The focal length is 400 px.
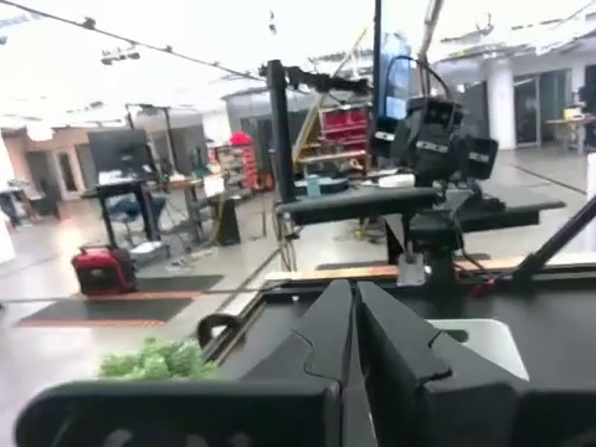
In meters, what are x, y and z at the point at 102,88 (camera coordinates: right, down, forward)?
(-2.008, -1.387, 4.231)

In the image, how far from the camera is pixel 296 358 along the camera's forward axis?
0.064m

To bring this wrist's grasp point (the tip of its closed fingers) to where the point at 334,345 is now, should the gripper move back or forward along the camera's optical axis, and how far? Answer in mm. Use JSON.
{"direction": "back", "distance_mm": 41}

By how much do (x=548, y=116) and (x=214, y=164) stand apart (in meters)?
3.106

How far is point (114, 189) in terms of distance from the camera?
374.1 cm

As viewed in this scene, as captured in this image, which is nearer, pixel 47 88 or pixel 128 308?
pixel 128 308

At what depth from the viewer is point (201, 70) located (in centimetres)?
417.5

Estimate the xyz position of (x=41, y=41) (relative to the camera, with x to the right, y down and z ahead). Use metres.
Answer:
(-2.466, -1.753, 3.981)

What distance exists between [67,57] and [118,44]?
0.526 m

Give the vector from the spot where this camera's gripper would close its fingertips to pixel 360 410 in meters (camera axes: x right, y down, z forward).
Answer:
(0.049, 0.173, 0.300)

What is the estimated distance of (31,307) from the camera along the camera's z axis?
282.0 centimetres

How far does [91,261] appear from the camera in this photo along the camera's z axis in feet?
10.506

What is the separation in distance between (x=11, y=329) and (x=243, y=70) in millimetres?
2962

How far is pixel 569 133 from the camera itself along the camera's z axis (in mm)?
3295

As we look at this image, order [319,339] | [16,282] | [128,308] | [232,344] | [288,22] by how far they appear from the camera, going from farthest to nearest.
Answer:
[288,22] → [16,282] → [128,308] → [232,344] → [319,339]

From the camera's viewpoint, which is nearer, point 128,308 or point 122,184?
point 128,308

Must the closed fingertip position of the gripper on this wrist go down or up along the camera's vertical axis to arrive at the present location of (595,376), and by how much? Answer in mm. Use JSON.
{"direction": "down", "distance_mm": 137}

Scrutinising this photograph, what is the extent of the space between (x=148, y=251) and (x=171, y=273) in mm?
614

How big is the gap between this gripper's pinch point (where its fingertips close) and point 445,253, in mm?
668

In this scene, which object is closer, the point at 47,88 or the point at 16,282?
the point at 16,282

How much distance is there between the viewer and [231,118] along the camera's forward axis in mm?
4231

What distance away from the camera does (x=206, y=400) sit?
35mm

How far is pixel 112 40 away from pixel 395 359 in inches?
186.25

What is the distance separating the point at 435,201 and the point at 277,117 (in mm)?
498

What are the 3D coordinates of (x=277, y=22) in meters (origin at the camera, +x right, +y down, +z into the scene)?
(-0.190, -1.904, 3.835)

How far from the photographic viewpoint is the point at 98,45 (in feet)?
13.313

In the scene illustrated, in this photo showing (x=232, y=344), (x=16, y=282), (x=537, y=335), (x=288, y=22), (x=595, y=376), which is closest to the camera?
(x=595, y=376)
